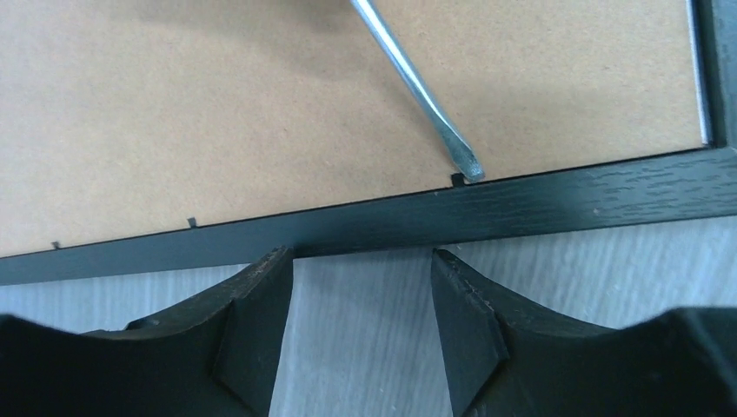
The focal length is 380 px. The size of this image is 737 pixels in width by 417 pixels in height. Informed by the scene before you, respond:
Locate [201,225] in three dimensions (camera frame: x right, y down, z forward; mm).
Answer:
(-81, 7, 181)

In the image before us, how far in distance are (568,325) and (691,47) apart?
0.088m

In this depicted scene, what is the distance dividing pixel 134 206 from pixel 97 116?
5.3cm

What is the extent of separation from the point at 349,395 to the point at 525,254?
10.5cm

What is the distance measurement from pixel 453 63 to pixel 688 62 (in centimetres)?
6.5

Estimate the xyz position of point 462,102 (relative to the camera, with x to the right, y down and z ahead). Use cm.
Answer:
(3.2, -3.7, 12.6)

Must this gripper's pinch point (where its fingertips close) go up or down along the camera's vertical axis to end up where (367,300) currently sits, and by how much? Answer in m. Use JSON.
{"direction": "down", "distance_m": 0.022}

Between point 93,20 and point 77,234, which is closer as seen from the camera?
point 93,20

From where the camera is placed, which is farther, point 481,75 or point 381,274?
point 381,274

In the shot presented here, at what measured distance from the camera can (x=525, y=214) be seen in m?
0.127

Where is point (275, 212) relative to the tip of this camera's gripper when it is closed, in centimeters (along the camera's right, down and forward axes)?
(-3.8, -1.7, 1.5)

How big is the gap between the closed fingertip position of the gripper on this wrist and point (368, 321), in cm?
3.7

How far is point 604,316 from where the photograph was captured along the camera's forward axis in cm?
13.2

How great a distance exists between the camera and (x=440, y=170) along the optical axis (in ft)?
0.434

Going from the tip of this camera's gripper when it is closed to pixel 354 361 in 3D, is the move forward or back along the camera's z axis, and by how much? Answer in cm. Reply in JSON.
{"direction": "forward", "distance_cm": 2.5}

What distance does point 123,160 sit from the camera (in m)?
0.197

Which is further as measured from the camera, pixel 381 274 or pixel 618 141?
pixel 381 274

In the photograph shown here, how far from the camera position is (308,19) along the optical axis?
14.4 cm

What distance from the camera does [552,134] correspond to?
0.119 m

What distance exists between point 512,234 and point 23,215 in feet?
0.959

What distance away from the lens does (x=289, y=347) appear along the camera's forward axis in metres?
0.188

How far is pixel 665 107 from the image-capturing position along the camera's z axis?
105 mm

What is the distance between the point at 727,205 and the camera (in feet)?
0.346

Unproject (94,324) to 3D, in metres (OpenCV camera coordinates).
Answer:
(-0.185, 0.077, 0.251)

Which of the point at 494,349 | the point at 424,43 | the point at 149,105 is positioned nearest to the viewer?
the point at 494,349

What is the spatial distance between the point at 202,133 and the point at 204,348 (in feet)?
0.425

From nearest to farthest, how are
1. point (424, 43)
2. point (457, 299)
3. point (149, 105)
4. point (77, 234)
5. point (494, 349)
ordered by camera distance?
point (494, 349) → point (457, 299) → point (424, 43) → point (149, 105) → point (77, 234)
